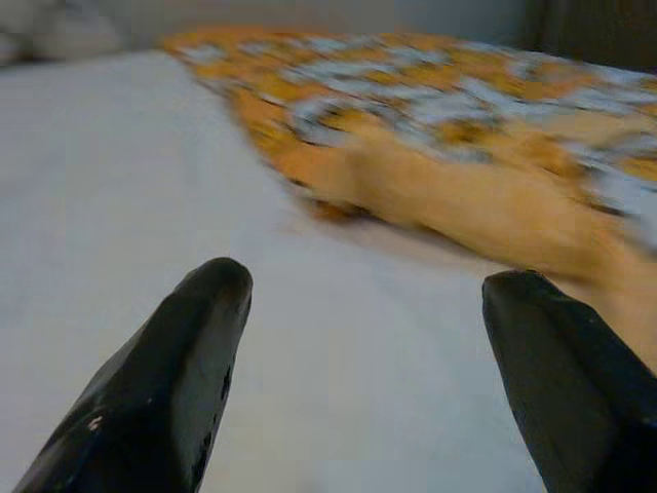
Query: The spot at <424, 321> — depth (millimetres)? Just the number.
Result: 285
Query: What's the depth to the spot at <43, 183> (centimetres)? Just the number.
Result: 40
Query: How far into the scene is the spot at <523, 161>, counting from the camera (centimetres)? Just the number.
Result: 39
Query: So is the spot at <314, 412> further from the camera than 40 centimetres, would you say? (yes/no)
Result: No.
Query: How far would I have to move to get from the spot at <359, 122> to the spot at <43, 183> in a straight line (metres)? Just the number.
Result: 0.36
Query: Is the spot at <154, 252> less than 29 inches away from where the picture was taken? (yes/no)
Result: Yes.
